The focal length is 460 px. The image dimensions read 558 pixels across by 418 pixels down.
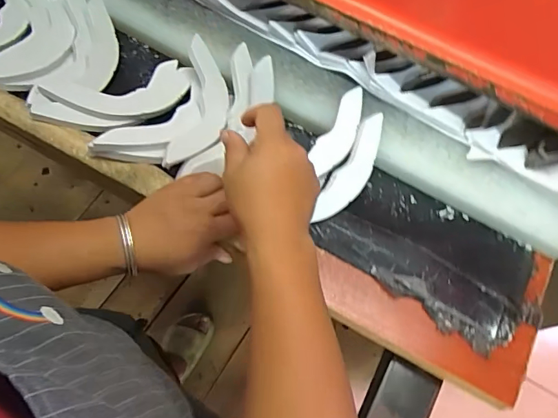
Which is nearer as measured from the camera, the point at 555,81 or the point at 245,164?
the point at 245,164

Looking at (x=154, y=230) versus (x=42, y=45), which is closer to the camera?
(x=154, y=230)

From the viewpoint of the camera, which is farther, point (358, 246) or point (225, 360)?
point (225, 360)

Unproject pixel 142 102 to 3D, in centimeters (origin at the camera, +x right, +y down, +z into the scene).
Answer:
(-16.5, -12.8, 55.6)

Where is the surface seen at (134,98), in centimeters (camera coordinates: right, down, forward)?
(-17.4, -13.3, 55.4)

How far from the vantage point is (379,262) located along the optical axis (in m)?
0.520

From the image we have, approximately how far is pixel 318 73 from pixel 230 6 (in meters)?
0.144

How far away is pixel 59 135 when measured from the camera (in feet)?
1.686

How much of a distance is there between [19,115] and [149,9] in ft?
0.715

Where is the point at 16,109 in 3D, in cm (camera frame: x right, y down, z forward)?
(-30.1, -11.4, 52.9)

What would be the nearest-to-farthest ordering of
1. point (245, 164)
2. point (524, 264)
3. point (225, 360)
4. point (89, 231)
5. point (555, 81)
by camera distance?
point (245, 164), point (89, 231), point (555, 81), point (524, 264), point (225, 360)

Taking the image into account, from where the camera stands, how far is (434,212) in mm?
570

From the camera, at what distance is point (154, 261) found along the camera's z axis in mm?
451

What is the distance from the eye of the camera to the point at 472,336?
1.620 ft

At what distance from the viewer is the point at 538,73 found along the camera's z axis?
19.12 inches

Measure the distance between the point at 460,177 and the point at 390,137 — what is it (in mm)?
97

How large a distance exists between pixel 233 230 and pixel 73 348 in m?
0.217

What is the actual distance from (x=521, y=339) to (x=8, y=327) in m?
0.480

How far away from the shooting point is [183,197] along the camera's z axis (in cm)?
46.7

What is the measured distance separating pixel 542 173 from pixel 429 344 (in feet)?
0.795

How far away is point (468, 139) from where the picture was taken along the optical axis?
1.837 ft

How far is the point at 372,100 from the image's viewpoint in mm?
582

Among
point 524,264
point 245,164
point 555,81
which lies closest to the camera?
point 245,164
